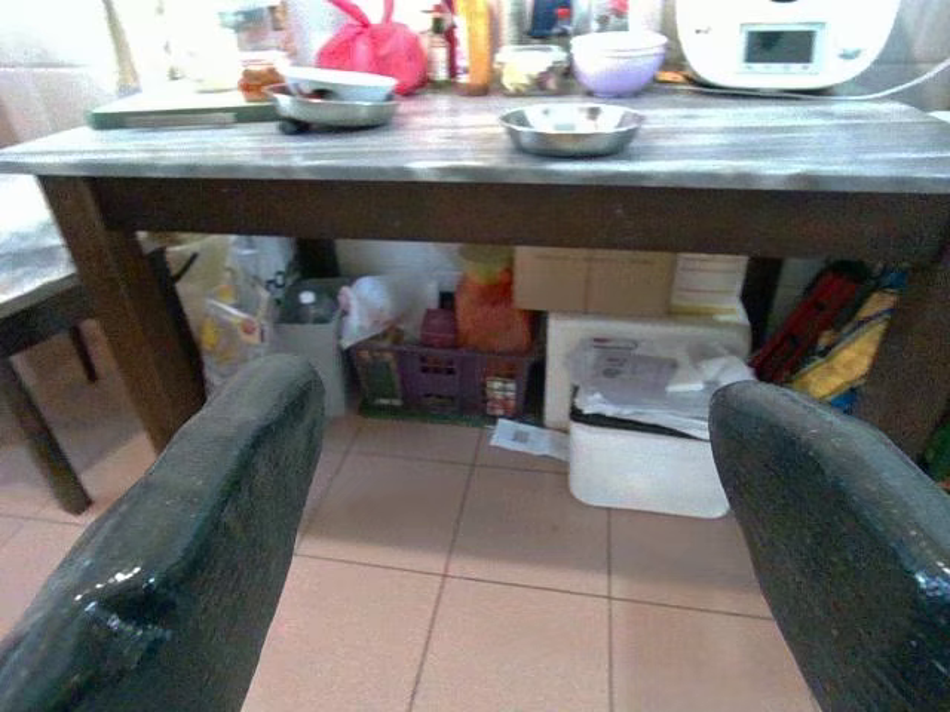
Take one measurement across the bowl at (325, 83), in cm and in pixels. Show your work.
True size ≈ 13.0 cm
Edge pixels: (287, 80), (392, 90)
Size in the image = √((392 − 287)² + (90 − 80)²) = 105 px
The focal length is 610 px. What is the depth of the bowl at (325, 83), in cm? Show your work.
Depth = focal length × true size ÷ size in the image = 610 × 13.0 ÷ 105 = 75.5 cm
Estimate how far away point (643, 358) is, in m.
1.099
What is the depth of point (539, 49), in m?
0.965
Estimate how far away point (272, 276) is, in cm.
133.6
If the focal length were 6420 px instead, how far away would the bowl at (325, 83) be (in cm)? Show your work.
Depth = focal length × true size ÷ size in the image = 6420 × 13.0 ÷ 105 = 794.9 cm
